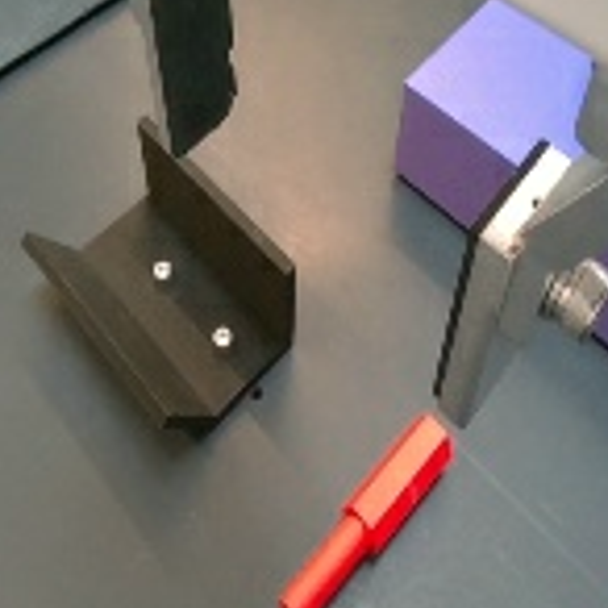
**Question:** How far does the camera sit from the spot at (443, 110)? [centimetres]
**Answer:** 37.5 centimetres

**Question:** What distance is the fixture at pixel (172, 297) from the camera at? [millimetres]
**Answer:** 366 millimetres

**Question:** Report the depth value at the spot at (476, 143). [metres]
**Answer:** 0.368 metres

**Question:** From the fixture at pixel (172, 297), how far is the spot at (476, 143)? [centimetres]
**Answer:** 18.1 centimetres

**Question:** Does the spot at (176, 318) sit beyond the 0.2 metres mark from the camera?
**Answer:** Yes

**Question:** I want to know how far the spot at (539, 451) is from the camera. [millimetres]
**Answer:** 334 millimetres

